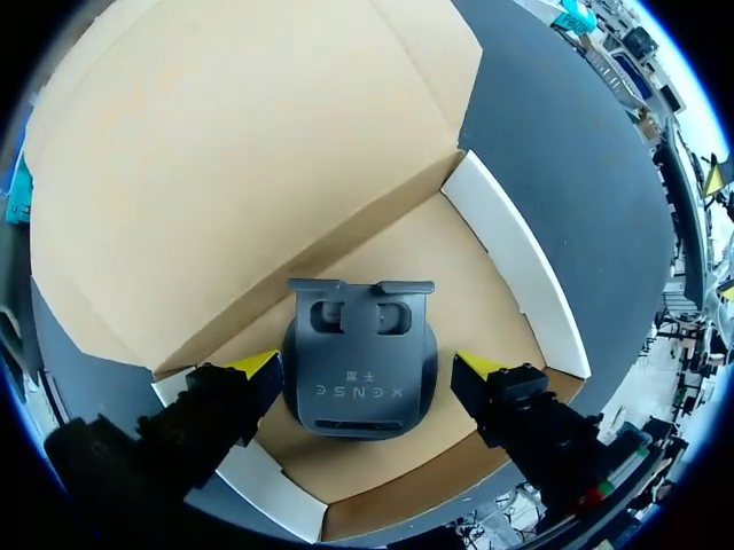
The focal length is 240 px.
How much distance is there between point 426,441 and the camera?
0.370ft

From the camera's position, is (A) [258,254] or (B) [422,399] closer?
(A) [258,254]

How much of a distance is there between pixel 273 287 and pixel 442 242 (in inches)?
3.32

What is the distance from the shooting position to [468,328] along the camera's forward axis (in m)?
0.118

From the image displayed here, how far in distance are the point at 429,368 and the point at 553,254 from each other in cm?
10.7

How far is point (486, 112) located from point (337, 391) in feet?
0.630

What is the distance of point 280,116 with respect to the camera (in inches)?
2.45

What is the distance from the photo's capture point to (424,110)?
0.075 meters

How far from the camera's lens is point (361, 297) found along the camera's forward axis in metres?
0.097

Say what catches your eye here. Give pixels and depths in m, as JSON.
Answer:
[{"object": "box", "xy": [516, 276], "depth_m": 0.106}, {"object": "stand", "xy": [361, 345], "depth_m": 0.096}]

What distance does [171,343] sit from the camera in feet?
0.254

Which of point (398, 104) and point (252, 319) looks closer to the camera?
point (398, 104)

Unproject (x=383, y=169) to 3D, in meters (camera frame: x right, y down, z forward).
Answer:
(0.005, -0.036, 0.081)

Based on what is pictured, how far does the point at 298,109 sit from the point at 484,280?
11.7cm

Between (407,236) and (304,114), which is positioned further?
(407,236)

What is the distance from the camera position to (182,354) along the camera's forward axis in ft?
0.291

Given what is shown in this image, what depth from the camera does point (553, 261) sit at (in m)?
0.123

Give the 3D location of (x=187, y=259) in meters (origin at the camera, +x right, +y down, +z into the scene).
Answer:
(-0.065, -0.003, 0.069)
